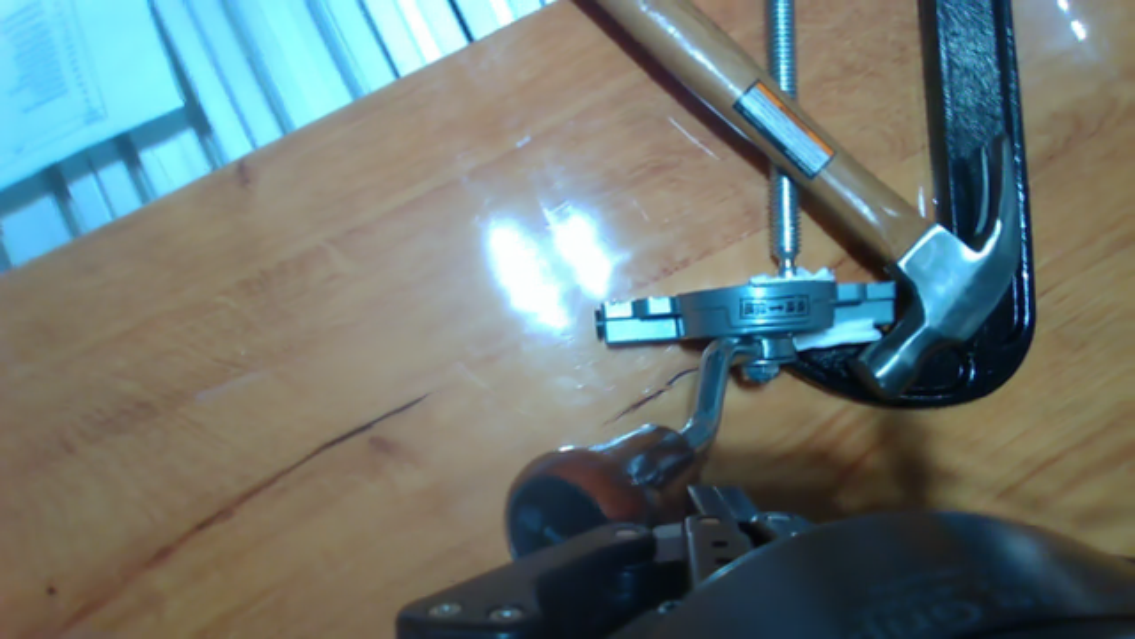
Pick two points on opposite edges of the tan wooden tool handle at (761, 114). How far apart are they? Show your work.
Actual span ≈ 2.6 cm
Endpoints: (744, 134), (781, 93)
Span in pixels = √((781 - 744)² + (134 - 93)²) = 55 px
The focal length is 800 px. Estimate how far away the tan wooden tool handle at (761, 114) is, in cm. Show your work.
Depth = focal length · actual span / span in pixels = 800 · 2.6 / 55 = 37.8 cm
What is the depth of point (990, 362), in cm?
42.2
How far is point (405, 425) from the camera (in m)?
0.446
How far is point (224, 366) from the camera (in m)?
0.450
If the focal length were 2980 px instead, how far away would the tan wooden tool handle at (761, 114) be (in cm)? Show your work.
Depth = focal length · actual span / span in pixels = 2980 · 2.6 / 55 = 140.9 cm
